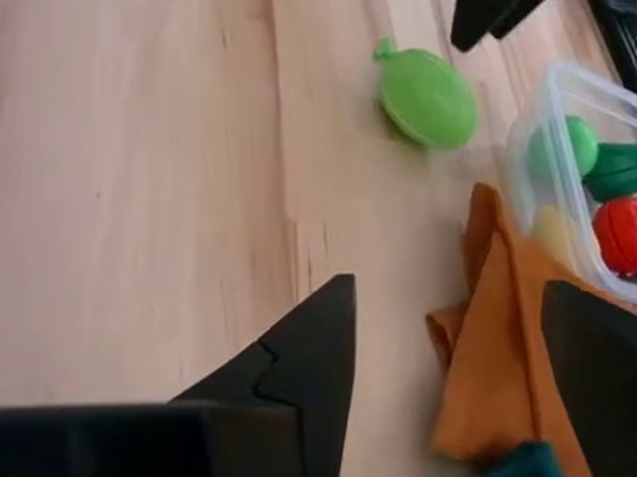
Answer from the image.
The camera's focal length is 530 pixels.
Input: What lateral correction lines the TCP up with the red tomato (centimetres)? Digits only. Use signs: + is left.
Output: -15.0
Input: In end-effector terms, how much left/right and up/down until the tool tip points at the orange cloth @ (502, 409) (centimetres)? Digits only. Count left and down as positive.
Output: -4.0, 12.0
Input: Project the fingertip-to-red tomato vector onto the approach axis: how long is it (centimetres)? Digits only.
Output: 23.4
